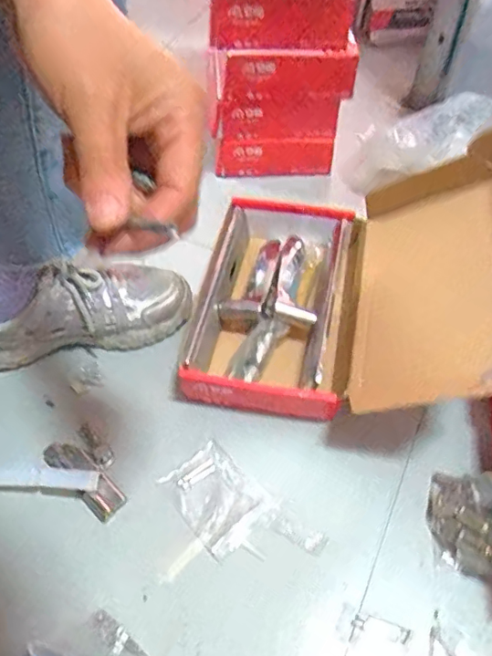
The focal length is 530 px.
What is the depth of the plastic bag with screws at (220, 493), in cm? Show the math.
Opposite edges: (183, 463), (244, 544)
Actual span: about 9.3 cm
Span in the image = sqrt((244 - 183)^2 + (544 - 463)^2) = 101 px
Depth = focal length * actual span / span in the image = 530 * 9.3 / 101 = 48.8 cm
